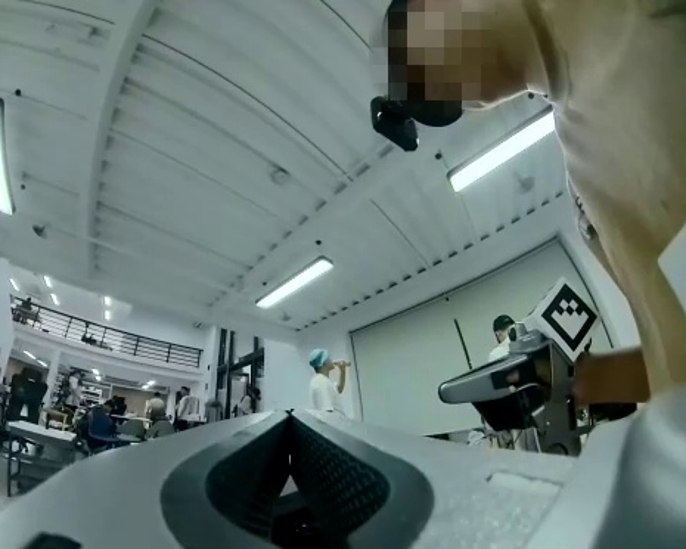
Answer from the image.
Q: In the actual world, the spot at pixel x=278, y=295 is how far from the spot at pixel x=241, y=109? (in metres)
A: 1.831 m
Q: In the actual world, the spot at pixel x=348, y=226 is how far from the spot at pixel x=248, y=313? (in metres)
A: 2.246 m
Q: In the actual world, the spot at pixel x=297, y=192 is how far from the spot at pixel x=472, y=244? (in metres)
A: 2.463 m
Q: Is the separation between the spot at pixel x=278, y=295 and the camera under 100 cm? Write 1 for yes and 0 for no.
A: 0
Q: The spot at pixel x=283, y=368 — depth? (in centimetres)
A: 417.4 cm
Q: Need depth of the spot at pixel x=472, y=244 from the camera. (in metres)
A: 2.986 m
